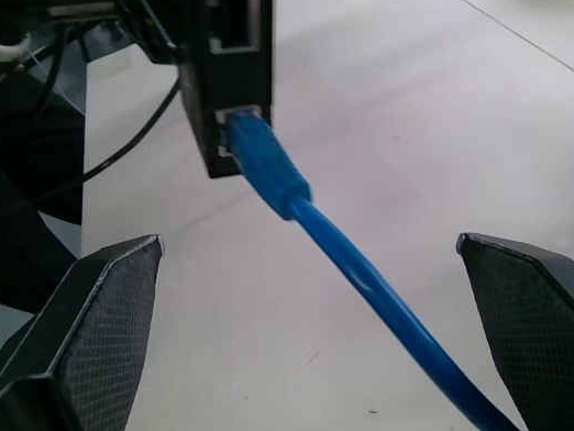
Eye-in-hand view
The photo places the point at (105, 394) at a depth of 6.6 centimeters.
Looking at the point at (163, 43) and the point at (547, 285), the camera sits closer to the point at (547, 285).
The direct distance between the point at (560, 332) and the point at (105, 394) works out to 7.2 centimeters.
